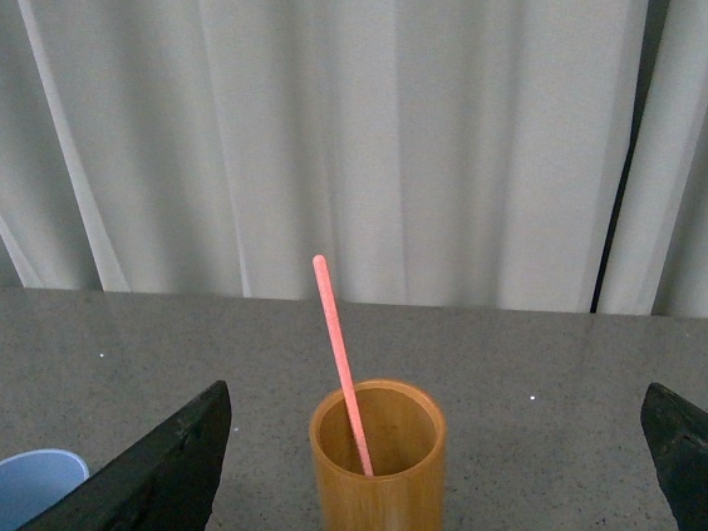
**Question:** Tapping the blue cup at (29, 481) on its left side as the camera sees it: will that move the blue cup at (29, 481) away from the pink chopstick at (319, 264)?
**Answer:** No.

**Question:** If the blue cup at (29, 481) slid steadily leftward across the picture while the pink chopstick at (319, 264) stayed put, would their side-to-side gap shrink at first?
**Answer:** No.

**Question:** If a banner gradually covered the image from the bottom up, which of the blue cup at (29, 481) or the pink chopstick at (319, 264) would be hidden first?
**Answer:** The blue cup.

